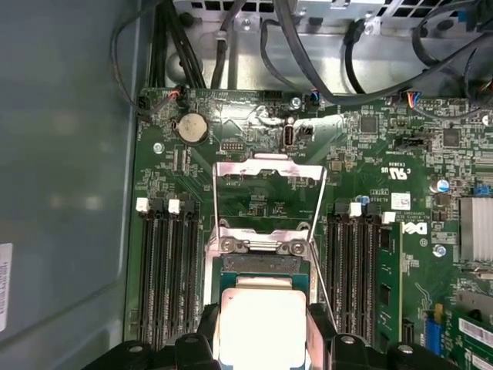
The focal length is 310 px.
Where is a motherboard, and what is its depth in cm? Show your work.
Location: (380, 210)
Edges: (131, 217), (463, 225)
Size in the image = √((463 − 131)² + (225 − 217)²) = 332 px
True size ≈ 22.7 cm
Depth = focal length × true size / size in the image = 310 × 22.7 / 332 = 21.2 cm
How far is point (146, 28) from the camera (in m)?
0.225
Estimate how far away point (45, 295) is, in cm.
12.6
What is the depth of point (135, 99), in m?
0.211
